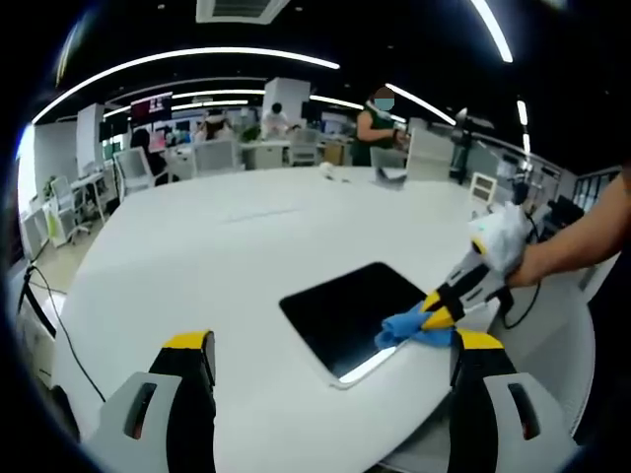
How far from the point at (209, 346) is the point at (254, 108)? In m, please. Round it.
6.13
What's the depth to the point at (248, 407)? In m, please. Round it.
0.16
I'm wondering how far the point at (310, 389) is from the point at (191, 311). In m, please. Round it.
0.20
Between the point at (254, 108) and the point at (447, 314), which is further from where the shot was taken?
point at (254, 108)
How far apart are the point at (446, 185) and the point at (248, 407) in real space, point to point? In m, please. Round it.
1.70
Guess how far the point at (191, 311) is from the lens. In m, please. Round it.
0.25
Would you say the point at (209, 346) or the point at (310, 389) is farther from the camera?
point at (310, 389)
